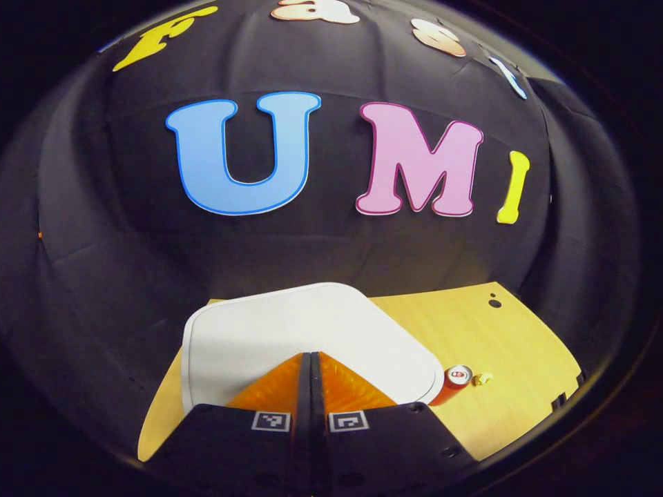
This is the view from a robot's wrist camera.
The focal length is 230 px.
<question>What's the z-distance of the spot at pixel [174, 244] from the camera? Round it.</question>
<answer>around 48 cm</answer>
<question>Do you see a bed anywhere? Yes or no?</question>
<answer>no</answer>
